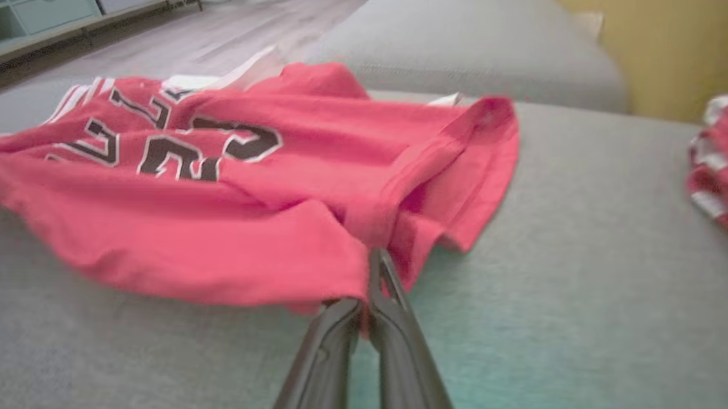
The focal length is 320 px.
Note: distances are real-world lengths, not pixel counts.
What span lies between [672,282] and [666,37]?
1.707 ft

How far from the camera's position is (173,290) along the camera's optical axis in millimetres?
121

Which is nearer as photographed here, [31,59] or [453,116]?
[453,116]

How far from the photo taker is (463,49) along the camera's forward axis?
53.8cm

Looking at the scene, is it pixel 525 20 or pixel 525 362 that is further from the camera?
pixel 525 20

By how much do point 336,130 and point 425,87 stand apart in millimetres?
367

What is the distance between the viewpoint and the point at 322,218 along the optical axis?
5.29 inches

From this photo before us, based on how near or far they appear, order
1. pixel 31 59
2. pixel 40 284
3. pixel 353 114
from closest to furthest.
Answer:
pixel 40 284 → pixel 353 114 → pixel 31 59

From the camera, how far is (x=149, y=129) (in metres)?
0.24

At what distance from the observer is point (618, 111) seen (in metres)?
0.50

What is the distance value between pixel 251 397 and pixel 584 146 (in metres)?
0.28

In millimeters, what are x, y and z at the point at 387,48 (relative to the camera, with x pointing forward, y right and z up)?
(558, 40, 262)

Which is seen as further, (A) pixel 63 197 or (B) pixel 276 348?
(A) pixel 63 197

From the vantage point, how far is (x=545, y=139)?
25.2 cm

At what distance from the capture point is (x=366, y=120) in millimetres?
226

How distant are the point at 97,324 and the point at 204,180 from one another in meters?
0.09

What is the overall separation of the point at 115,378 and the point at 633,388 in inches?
8.06

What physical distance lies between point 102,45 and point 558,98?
256.1 centimetres

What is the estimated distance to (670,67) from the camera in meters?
0.45

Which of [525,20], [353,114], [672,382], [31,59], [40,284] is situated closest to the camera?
[672,382]

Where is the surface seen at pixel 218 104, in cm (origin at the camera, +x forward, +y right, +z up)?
(22.1, -9.9, 6.8)

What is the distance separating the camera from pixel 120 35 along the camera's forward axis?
2.15 meters

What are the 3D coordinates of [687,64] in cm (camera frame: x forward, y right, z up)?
(42.4, 43.5, 19.0)
